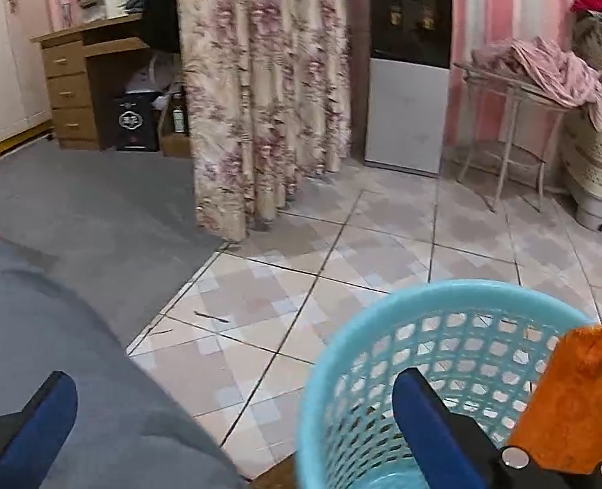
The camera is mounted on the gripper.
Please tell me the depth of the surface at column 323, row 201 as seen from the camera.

about 4.9 ft

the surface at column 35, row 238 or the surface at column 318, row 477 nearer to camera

the surface at column 318, row 477

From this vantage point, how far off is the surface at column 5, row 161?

about 6.5 ft

